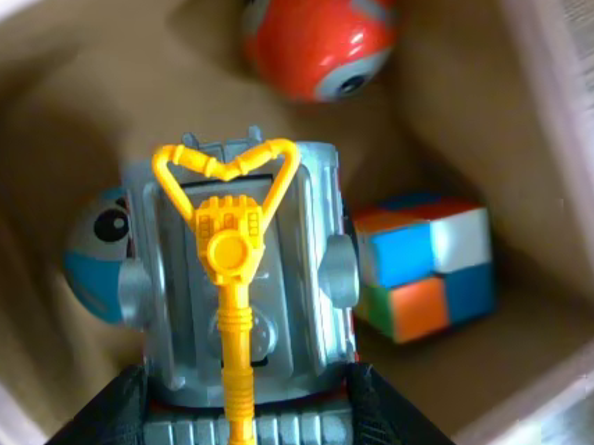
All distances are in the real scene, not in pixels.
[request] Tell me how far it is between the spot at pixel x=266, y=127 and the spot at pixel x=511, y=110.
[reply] A string stretched from the spot at pixel x=266, y=127 to the spot at pixel x=511, y=110 would measure 10.5 centimeters.
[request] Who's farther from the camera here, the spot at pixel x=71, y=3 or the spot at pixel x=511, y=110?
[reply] As for the spot at pixel x=71, y=3 and the spot at pixel x=511, y=110, the farther away is the spot at pixel x=511, y=110.
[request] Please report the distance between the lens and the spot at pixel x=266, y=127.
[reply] The depth of the spot at pixel x=266, y=127 is 21.7 centimeters.
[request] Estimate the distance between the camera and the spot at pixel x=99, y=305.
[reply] Along the camera's viewing axis, the spot at pixel x=99, y=305 is 15.0 centimeters out.
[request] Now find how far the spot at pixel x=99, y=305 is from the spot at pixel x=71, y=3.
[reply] The Euclidean distance from the spot at pixel x=71, y=3 to the spot at pixel x=99, y=305 measures 9.6 centimeters.
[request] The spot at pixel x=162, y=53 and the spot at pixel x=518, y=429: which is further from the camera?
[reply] Between the spot at pixel x=162, y=53 and the spot at pixel x=518, y=429, the object deeper in the scene is the spot at pixel x=162, y=53.
